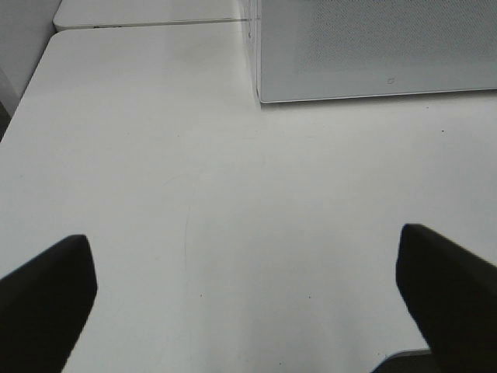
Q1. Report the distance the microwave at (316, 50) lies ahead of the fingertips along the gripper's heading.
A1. 0.385 metres forward.

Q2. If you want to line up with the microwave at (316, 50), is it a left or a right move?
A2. Right for the microwave at (316, 50).

